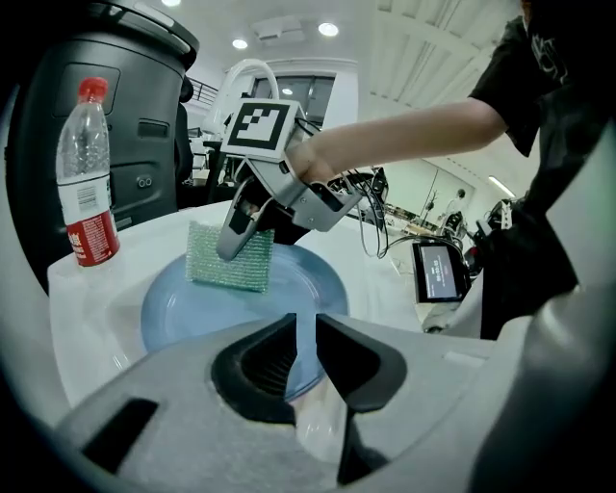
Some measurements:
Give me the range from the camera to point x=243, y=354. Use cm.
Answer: Roughly 5.1 cm
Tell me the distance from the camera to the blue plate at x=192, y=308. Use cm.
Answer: Roughly 14.3 cm
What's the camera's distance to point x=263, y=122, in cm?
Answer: Roughly 10.9 cm
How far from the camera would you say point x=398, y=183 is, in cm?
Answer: Roughly 412.2 cm
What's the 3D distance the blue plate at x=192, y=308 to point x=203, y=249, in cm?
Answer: Roughly 7.9 cm
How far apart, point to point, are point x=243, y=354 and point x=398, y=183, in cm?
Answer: Roughly 545.0 cm
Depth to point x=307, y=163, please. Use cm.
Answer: Roughly 14.4 cm
